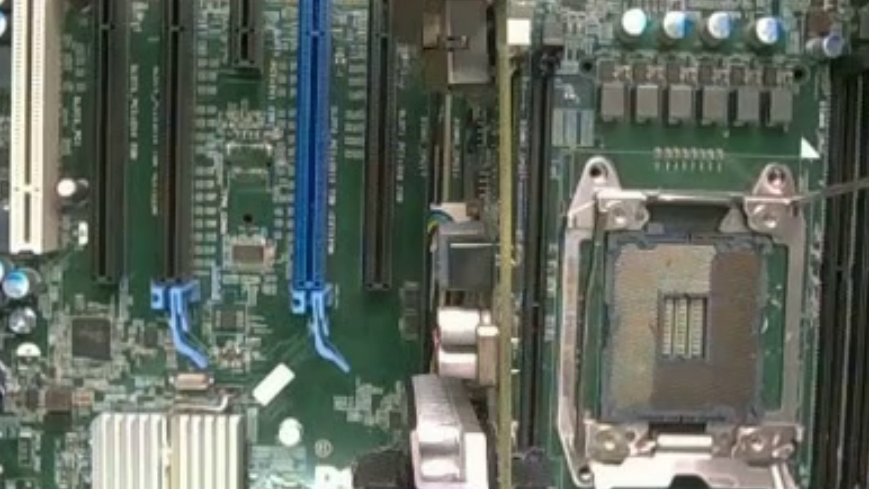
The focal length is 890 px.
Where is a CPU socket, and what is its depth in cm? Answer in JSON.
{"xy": [676, 312], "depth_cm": 27.5}
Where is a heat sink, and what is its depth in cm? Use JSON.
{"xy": [156, 474], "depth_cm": 26.6}
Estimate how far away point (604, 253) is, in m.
0.273
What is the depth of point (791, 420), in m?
0.278
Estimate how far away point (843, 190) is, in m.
0.247
